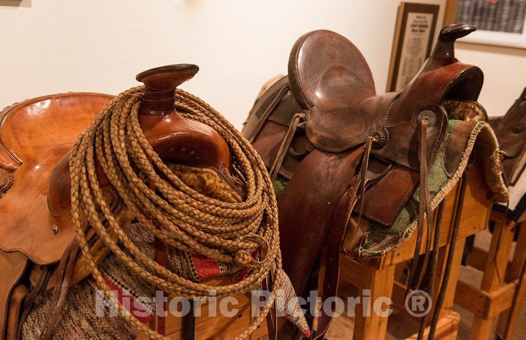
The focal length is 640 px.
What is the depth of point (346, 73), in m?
1.76
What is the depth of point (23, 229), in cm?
112.0
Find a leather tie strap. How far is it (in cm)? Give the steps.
Location: (421, 210)
Edges: (416, 289), (426, 119)
Apparent span = √((426 − 416)² + (289 − 119)²) = 170 px
Actual span ≈ 36.3 cm
Depth = focal length × actual span / apparent span = 640 × 36.3 / 170 = 136.7 cm
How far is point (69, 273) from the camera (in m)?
1.01
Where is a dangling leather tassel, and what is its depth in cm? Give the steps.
Location: (285, 144)
Edges: (270, 179), (300, 112)
Apparent span = √((300 − 270)² + (179 − 112)²) = 73 px
Actual span ≈ 18.3 cm
Depth = focal length × actual span / apparent span = 640 × 18.3 / 73 = 160.4 cm
